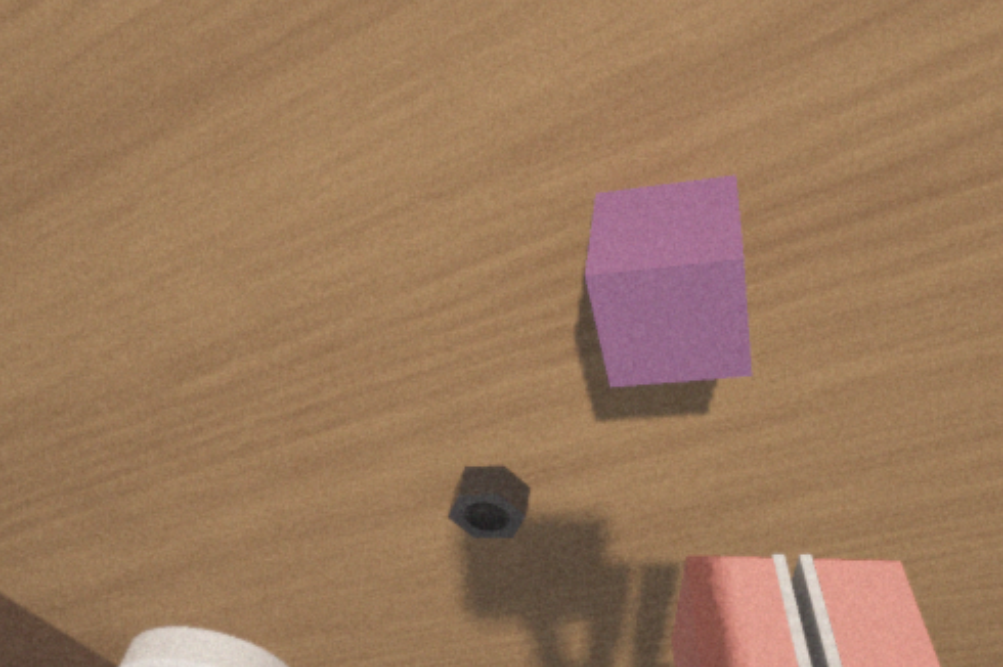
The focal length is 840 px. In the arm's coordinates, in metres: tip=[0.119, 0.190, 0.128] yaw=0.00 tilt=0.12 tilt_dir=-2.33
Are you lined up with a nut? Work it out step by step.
Nut: at (496, 492)
Where the gripper would land: (739, 186)
Offset right in the picture ≈ -0.065 m
Offset up in the picture ≈ -0.119 m
Picture right, in the arm's axes = (cos(yaw), sin(yaw)) = (cos(0.00), sin(0.00)) = (1.000, 0.000)
Picture up, in the arm's axes = (-sin(yaw), cos(yaw)) = (0.000, 1.000)
Move = offset right × picture right + offset up × picture up = -0.065 × (1.000, 0.000) + (-0.119) × (0.000, 1.000) = (-0.065, -0.119) m
Goal = tip + move = (0.119, 0.190) + (-0.065, -0.119) = (0.054, 0.071) m
Distance to move = √((-0.065)² + (-0.119)²) = 0.136 m
Lined up (within 0.02 m)? 0.136 ≥ 0.02, so no
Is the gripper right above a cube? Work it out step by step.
Cube: at (670, 283)
Where the gripper would land: (739, 186)
Offset right in the picture ≈ -0.017 m
Offset up in the picture ≈ -0.005 m
Picture right, in the arm's axes = (cos(yaw), sin(yaw)) = (cos(0.00), sin(0.00)) = (1.000, 0.000)
Picture up, in the arm's axes = (-sin(yaw), cos(yaw)) = (0.000, 1.000)
Move = offset right × picture right + offset up × picture up = -0.017 × (1.000, 0.000) + (-0.005) × (0.000, 1.000) = (-0.017, -0.005) m
Goal = tip + move = (0.119, 0.190) + (-0.017, -0.005) = (0.102, 0.185) m
Distance to move = √((-0.017)² + (-0.005)²) = 0.018 m
Lined up (within 0.02 m)? 0.018 < 0.02, so yes
